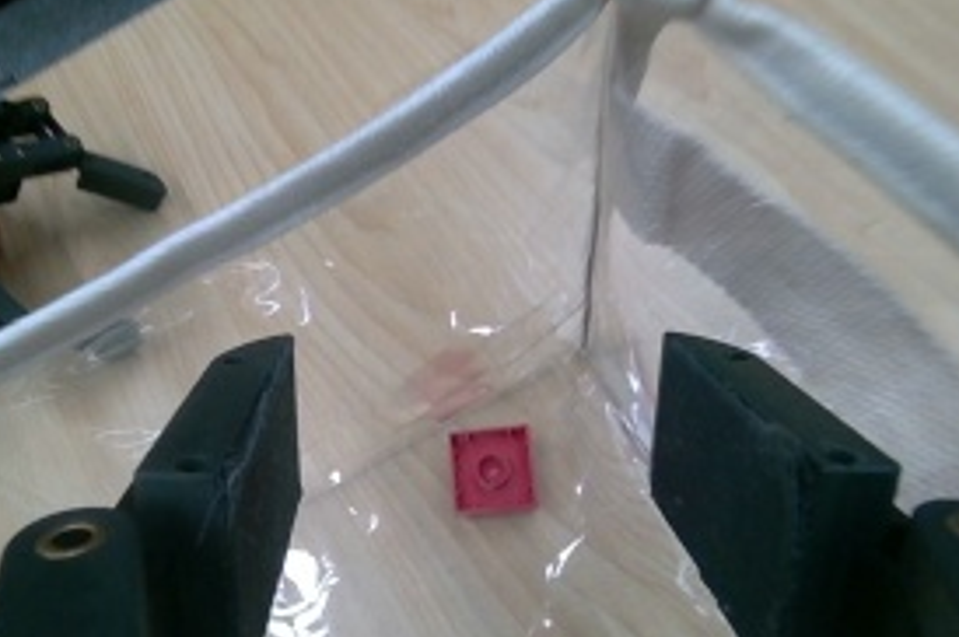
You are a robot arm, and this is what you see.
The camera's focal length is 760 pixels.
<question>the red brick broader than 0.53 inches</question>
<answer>Yes</answer>
